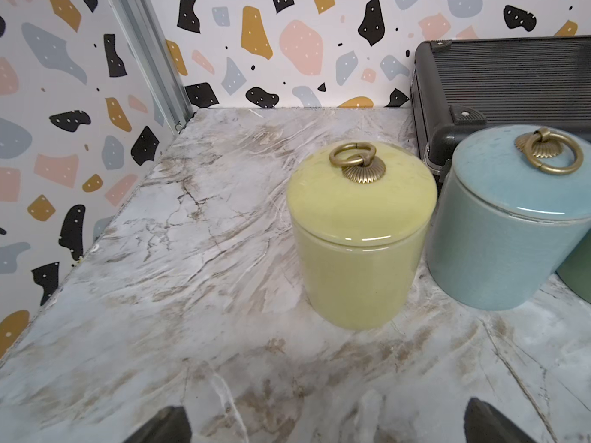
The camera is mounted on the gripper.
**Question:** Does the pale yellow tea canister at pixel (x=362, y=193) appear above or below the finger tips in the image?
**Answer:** Above.

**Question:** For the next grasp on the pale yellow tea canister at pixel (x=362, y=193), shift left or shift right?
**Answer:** Right.

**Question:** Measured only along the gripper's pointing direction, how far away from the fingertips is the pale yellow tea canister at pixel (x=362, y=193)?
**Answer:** 3.0 in.

